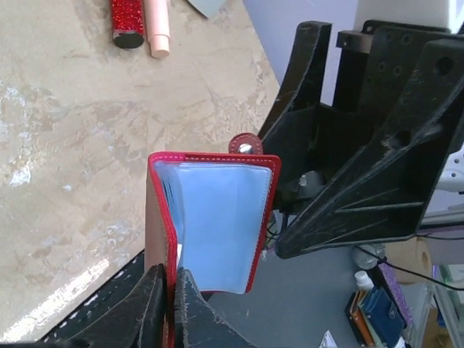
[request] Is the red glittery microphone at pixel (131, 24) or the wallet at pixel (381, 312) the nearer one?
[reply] The red glittery microphone.
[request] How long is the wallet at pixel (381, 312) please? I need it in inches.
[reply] About 4.4 inches.
